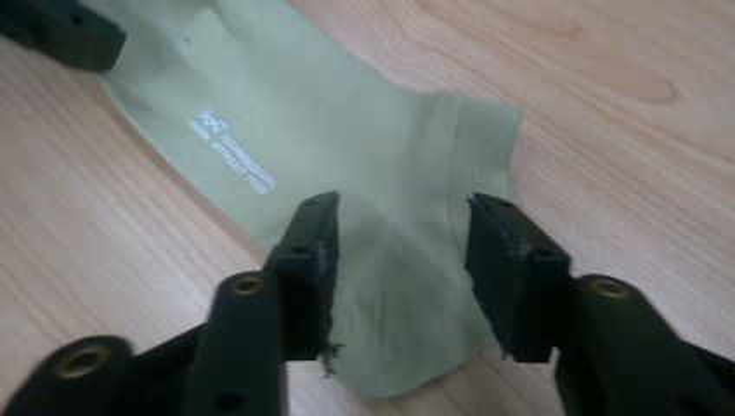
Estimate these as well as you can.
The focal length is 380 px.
Query: Find the distance between the sock at (x=347, y=130) and the camera. Report lengths in mm.
Result: 120 mm.
Query: How far is the spot at pixel (x=151, y=151) from where the picture was taken? Report lengths in mm.
Result: 145 mm.
Query: Guess how far the spot at pixel (x=337, y=167) is from the lens. Report lengths in mm.
Result: 115 mm.
Query: How far is the spot at pixel (x=127, y=184) from me, looking through this camera? Report lengths in mm.
Result: 141 mm.
Query: What's nearer the camera in this picture, the spot at pixel (x=361, y=370) or the spot at pixel (x=361, y=52)?
Result: The spot at pixel (x=361, y=370).
Query: Seen from the camera, which is farther off, the spot at pixel (x=331, y=378) or the spot at pixel (x=567, y=44)?
Result: The spot at pixel (x=567, y=44).
